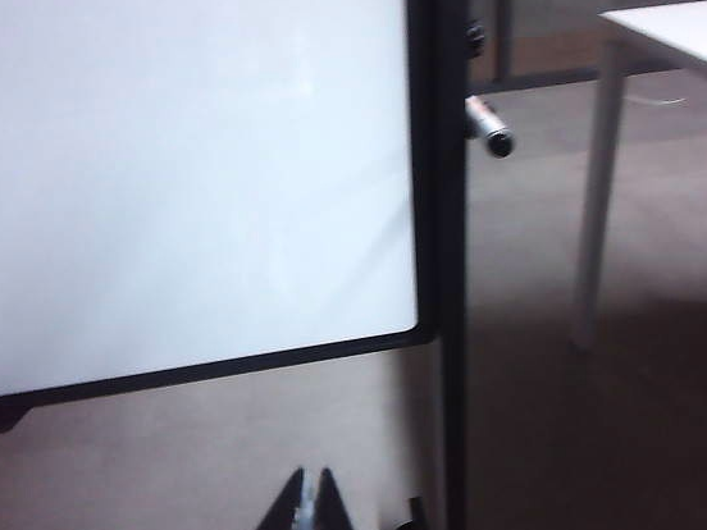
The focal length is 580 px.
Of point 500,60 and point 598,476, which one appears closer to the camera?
point 598,476

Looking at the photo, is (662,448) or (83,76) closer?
(83,76)

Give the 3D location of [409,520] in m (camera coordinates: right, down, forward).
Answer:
(0.104, 0.475, 1.098)

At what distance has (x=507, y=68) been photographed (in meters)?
3.038

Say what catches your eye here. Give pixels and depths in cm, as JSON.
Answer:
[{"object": "marker pen", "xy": [491, 126], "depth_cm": 36.5}]

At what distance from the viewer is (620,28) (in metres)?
1.039

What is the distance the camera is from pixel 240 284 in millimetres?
435

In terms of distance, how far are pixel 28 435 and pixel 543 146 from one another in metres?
2.123

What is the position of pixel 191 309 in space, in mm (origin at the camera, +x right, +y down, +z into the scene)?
(-121, 33, 441)

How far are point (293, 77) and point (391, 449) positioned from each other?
1026mm

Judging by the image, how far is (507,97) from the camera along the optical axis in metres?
3.085

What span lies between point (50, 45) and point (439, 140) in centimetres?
23.9

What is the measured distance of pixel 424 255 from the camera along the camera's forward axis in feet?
1.432

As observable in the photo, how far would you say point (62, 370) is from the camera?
455 mm

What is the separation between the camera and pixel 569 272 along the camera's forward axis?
66.72 inches

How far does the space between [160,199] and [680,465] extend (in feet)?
3.696

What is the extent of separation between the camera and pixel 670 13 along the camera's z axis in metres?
1.067

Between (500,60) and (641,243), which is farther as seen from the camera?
(500,60)
